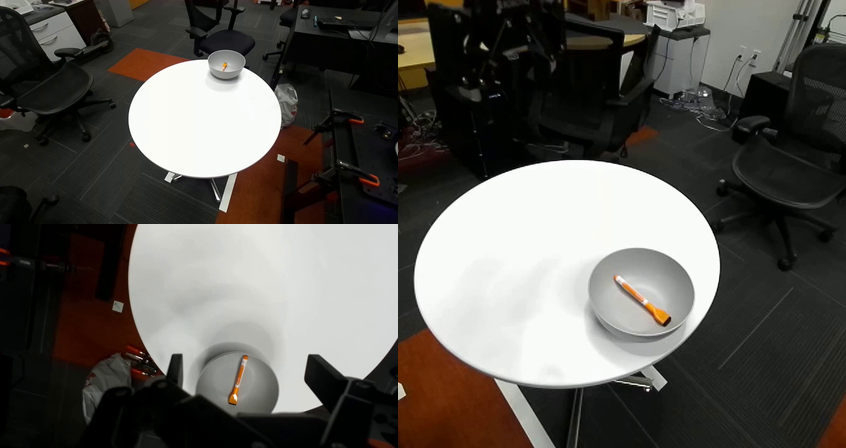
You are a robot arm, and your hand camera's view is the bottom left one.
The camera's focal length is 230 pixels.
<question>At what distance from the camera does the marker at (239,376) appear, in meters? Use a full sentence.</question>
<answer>From the viewpoint of this photo, the marker at (239,376) is 0.487 m away.</answer>
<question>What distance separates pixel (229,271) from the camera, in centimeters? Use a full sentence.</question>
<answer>The range from the camera to pixel (229,271) is 46.3 cm.</answer>
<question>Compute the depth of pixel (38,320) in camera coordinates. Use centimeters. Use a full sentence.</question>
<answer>The distance between the lens and pixel (38,320) is 120.3 cm.</answer>
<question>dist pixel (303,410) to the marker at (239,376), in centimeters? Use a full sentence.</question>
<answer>The direct distance between pixel (303,410) and the marker at (239,376) works out to 20.1 cm.</answer>
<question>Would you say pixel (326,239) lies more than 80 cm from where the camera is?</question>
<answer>no</answer>
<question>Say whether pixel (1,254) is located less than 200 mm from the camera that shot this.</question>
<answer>no</answer>
